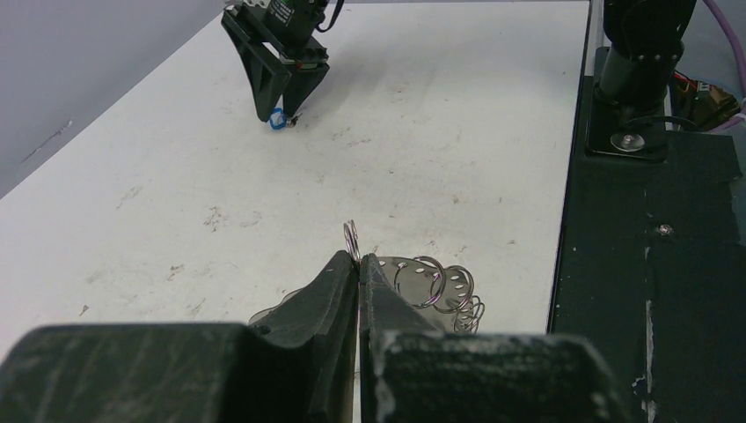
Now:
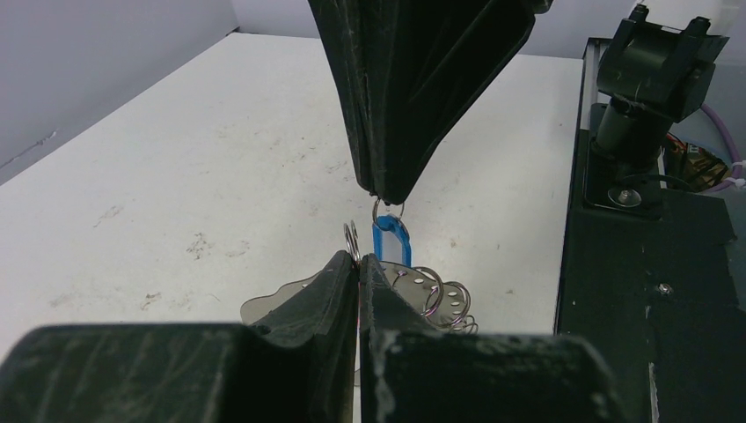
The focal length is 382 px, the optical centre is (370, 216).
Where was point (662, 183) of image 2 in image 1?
[668, 125]
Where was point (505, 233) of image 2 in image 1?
[507, 186]
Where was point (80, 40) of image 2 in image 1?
[81, 27]
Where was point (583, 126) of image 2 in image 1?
[587, 72]
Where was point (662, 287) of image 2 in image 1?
[663, 228]
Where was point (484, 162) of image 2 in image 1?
[485, 117]
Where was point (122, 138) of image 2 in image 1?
[133, 122]
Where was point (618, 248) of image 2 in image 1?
[619, 193]
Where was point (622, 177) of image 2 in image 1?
[625, 121]
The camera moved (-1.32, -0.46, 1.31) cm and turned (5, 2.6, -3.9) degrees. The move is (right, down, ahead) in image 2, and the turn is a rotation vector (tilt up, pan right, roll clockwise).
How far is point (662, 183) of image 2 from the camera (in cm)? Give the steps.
Match in image 1: (668, 125)
Lens distortion: small
Corrected for the turn = (668, 125) rotated by (-5, -2.6, 3.9) degrees = (641, 181)
Disparity in x = 641 − 662 = -21 px
Pixels from centre = 641 − 370 = 271 px
Depth = (focal length × move right − pixels from centre × move ahead) ÷ disparity = (382 × (-1.32) − 271 × 1.31) ÷ (-21) = (-504.24 − 355.01) ÷ (-21) = -859.25 ÷ (-21) = 40.9 cm
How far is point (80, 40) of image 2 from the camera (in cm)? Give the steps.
Match in image 1: (81, 27)
Lens distortion: small
Corrected for the turn = (81, 27) rotated by (-5, -2.6, 3.9) degrees = (78, 42)
Disparity in x = 78 − 80 = -2 px, too small to triangulate
Depth ≈ 60.5 cm
